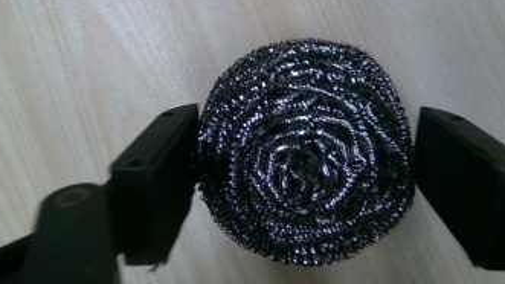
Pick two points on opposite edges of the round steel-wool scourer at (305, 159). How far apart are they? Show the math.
Actual size: about 5.6 cm
Endpoints: (301, 40), (310, 264)
Size in the image = sqrt((310 - 301)^2 + (264 - 40)^2) = 224 px
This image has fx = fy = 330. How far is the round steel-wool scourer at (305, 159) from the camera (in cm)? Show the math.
Depth = focal length * actual size / size in the image = 330 * 5.6 / 224 = 8.2 cm
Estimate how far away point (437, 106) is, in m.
0.11
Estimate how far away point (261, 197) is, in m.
0.08
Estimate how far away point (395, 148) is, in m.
0.08
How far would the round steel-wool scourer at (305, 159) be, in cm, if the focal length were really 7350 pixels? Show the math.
Depth = focal length * actual size / size in the image = 7350 * 5.6 / 224 = 183.8 cm
